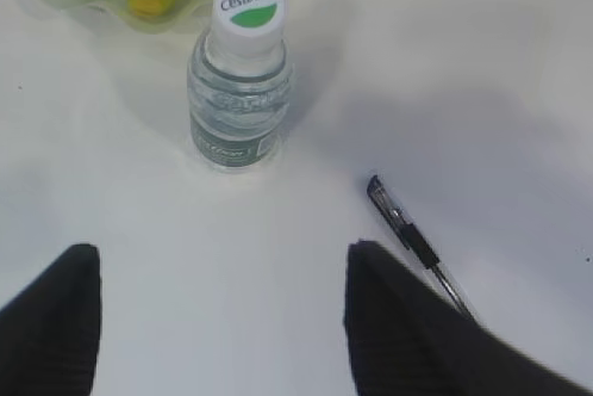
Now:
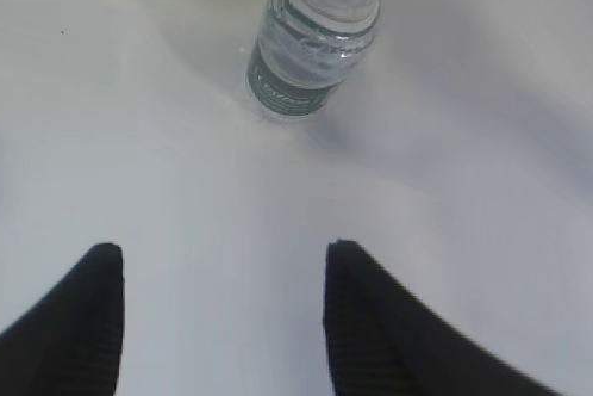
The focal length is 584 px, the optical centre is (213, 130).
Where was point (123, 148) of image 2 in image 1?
[71, 200]
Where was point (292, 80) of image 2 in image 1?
[218, 133]
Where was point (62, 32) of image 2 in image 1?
[19, 88]
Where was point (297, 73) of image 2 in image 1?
[219, 126]
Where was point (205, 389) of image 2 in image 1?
out of view
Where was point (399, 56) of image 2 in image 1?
[347, 108]
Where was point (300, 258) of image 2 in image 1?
[243, 311]
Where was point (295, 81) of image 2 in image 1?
[221, 134]
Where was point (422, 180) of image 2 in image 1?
[368, 231]
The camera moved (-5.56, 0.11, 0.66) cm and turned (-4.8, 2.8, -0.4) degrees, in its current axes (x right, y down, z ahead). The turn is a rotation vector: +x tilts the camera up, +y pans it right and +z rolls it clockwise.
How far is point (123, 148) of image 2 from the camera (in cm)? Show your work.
Match in image 1: (71, 200)
Lens distortion: small
Corrected for the turn = (71, 200) rotated by (4.8, -2.8, 0.4) degrees = (41, 150)
Parallax in x = 41 − 123 = -82 px
Pixels from centre = 41 − 213 = -172 px
Depth = (focal length × move right − pixels from centre × move ahead) / parallax = (584 × (-5.56) − (-172) × 0.66) / (-82) = (-3247.04 − (-113.52)) / (-82) = -3133.52 / (-82) = 38.2 cm
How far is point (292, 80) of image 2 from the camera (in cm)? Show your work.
Match in image 1: (218, 133)
Lens distortion: small
Corrected for the turn = (218, 133) rotated by (4.8, -2.8, 0.4) degrees = (190, 84)
Parallax in x = 190 − 292 = -102 px
Pixels from centre = 190 − 213 = -23 px
Depth = (focal length × move right − pixels from centre × move ahead) / parallax = (584 × (-5.56) − (-23) × 0.66) / (-102) = (-3247.04 − (-15.18)) / (-102) = -3231.86 / (-102) = 31.7 cm
